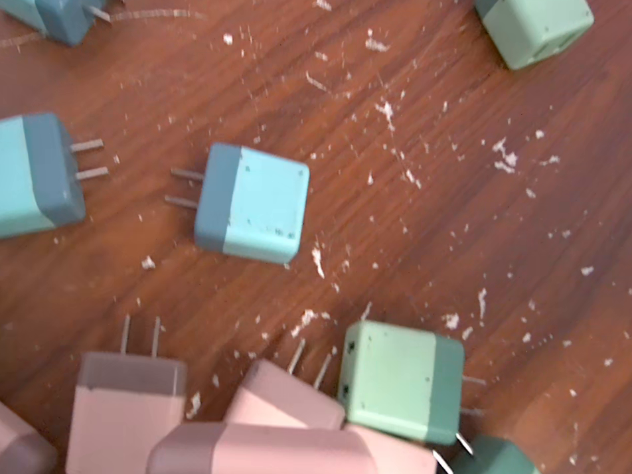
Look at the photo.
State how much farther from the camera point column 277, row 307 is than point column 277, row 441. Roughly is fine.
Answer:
5 in.
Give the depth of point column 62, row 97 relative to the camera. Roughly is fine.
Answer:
8 in.
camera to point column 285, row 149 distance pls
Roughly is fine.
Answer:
9 in.
